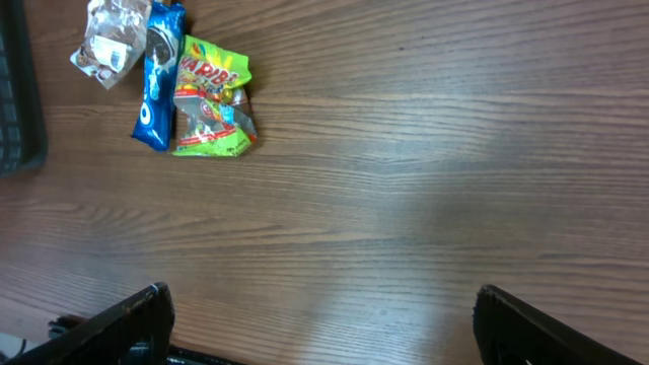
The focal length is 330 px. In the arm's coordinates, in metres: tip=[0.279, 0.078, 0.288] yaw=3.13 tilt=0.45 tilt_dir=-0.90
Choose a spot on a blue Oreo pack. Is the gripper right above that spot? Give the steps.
Blue Oreo pack: pixel (165, 28)
Going straight down, the gripper lands at: (397, 190)
Gap right in the image ≈ -0.293 m
Gap up in the image ≈ 0.201 m
Image right, in the arm's axes = (cos(yaw), sin(yaw)) = (cos(3.13), sin(3.13)) = (-1.000, 0.012)
Image up, in the arm's axes = (-sin(yaw), cos(yaw)) = (-0.012, -1.000)
Move = gap right * image right + gap up * image up = -0.293 * (-1.000, 0.012) + 0.201 * (-0.012, -1.000) = (0.291, -0.205) m
Target = tip + move = (0.279, 0.078) + (0.291, -0.205) = (0.570, -0.127) m
Distance to move = sqrt(0.291^2 + (-0.205)^2) = 0.356 m
Lined up (within 0.02 m)? 0.356 >= 0.02, so no
